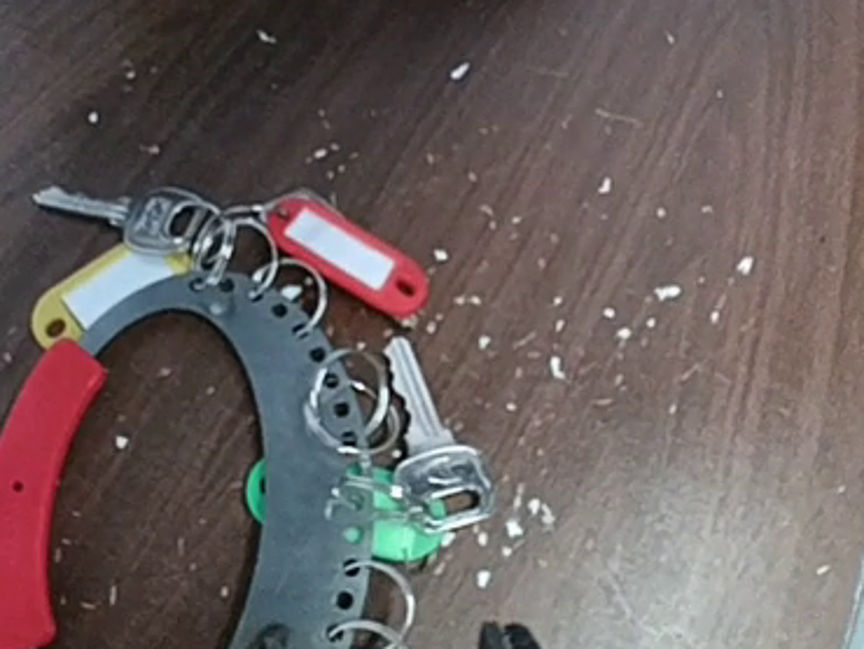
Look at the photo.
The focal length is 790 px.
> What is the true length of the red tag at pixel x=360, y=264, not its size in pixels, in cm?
4.8 cm
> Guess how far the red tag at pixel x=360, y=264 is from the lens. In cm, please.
21.3 cm
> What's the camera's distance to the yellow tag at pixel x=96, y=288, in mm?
206 mm
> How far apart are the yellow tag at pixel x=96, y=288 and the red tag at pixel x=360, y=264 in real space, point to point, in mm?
73 mm
